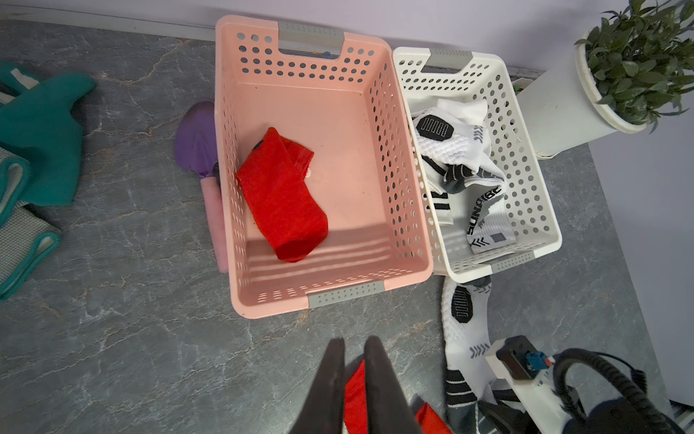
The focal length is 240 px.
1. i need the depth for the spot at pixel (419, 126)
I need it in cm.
35.8 centimetres.
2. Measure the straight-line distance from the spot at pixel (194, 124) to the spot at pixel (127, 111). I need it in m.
0.078 metres.
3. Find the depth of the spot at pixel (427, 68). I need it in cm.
39.3 centimetres.
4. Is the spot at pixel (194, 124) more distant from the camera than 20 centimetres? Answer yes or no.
Yes.
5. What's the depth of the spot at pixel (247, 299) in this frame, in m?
0.233 metres.
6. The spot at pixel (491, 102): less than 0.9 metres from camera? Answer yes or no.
Yes.
